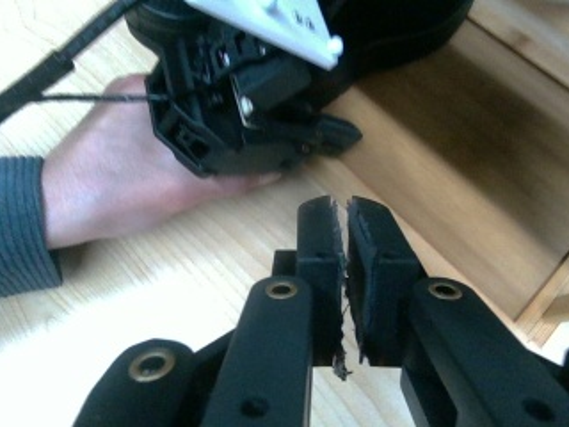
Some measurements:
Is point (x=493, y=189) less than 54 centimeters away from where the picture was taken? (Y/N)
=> Y
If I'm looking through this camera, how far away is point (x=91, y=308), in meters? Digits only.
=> 0.247
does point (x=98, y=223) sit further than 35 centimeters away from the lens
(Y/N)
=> N
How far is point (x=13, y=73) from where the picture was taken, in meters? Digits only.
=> 0.315
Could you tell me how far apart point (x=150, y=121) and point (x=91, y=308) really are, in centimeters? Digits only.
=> 12.9
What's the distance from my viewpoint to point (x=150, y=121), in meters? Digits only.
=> 0.197
